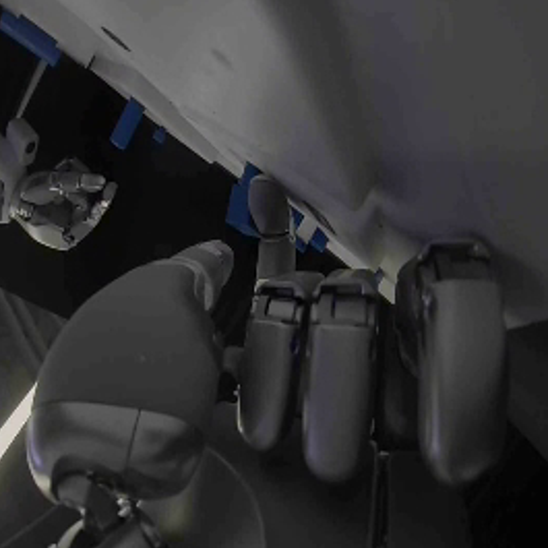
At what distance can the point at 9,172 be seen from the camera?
0.884ft

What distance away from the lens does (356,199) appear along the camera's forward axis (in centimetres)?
6.5

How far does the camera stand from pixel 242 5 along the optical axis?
25 mm

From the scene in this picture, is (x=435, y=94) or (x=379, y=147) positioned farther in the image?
(x=379, y=147)

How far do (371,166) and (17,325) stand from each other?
2.317 m

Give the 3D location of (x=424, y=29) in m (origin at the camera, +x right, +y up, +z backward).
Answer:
(0.017, 0.020, -0.024)

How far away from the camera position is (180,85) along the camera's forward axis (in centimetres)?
8.2

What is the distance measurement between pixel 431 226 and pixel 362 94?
0.124 feet

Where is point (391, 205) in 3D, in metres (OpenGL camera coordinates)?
(0.034, 0.015, -0.077)

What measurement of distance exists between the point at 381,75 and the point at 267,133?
3.5cm

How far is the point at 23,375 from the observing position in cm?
142.9

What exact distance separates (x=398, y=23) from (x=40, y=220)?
468 millimetres

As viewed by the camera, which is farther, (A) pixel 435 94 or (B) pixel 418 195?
(B) pixel 418 195

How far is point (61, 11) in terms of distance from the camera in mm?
94

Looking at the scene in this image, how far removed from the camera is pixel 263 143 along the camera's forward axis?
0.076m

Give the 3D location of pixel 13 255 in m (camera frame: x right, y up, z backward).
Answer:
(-1.014, 0.038, -0.800)

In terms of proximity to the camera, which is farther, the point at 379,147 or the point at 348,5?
the point at 379,147

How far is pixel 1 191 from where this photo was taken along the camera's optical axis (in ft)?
0.897

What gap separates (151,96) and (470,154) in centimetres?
20.9

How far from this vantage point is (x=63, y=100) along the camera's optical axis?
27.33 inches

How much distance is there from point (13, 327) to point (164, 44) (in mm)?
2295
